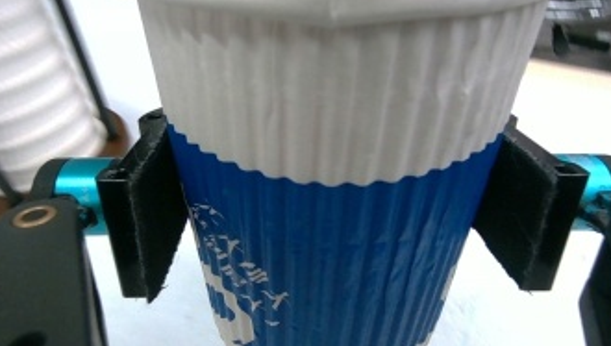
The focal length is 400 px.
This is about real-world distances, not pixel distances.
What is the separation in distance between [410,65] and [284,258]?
0.128ft

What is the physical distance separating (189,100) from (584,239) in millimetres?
211

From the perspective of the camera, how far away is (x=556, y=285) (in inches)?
7.25

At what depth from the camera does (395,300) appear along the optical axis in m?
0.081

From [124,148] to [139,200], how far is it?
0.194 m

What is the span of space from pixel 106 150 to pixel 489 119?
9.14 inches

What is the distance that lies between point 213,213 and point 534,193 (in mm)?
62

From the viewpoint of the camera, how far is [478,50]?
0.180 ft

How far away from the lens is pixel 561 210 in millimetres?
76

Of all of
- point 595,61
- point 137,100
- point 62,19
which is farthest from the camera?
point 595,61

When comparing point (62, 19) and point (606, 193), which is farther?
point (62, 19)

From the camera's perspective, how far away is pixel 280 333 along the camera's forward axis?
84 mm

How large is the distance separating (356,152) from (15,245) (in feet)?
0.174

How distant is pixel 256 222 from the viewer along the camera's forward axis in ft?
0.228

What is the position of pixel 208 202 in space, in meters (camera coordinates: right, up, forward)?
(-0.018, -0.006, 0.075)

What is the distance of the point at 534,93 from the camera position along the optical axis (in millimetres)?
298

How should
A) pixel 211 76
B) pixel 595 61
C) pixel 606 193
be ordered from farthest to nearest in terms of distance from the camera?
1. pixel 595 61
2. pixel 606 193
3. pixel 211 76

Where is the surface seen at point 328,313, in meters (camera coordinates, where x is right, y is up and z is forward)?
(0.004, -0.027, 0.079)

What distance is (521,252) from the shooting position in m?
0.085

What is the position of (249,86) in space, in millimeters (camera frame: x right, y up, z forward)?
(-8, 12, 56)

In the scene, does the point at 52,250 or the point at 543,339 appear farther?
the point at 543,339

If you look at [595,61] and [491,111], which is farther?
[595,61]

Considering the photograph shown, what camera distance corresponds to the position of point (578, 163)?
0.083 m
